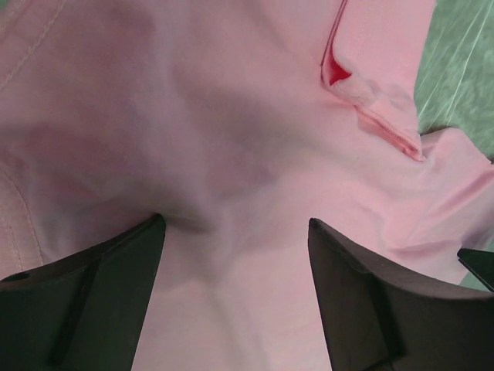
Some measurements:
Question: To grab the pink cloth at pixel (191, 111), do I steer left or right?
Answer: Left.

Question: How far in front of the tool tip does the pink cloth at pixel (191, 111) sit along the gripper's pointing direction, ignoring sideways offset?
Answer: Still 29 mm.

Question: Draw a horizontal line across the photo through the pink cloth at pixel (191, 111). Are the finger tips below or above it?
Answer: In the photo, the finger tips are below the pink cloth at pixel (191, 111).

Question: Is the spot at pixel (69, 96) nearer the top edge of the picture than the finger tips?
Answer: Yes.

